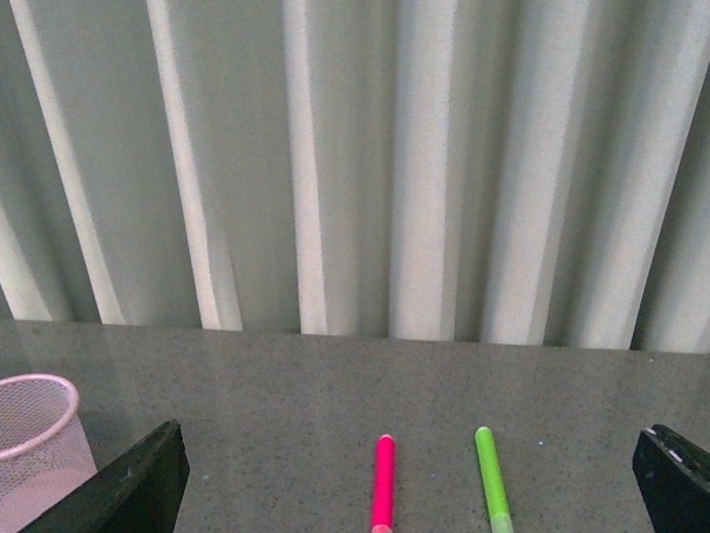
Prompt: In image pixel coordinates, with x growing rightward, does the green marker at x=495, y=495 have a smaller x value than the pink pen at x=383, y=506?
Response: no

Prompt: If a scanner read the photo column by column starting from the right, which would it reach first: the pink pen at x=383, y=506 or the green marker at x=495, y=495?
Response: the green marker

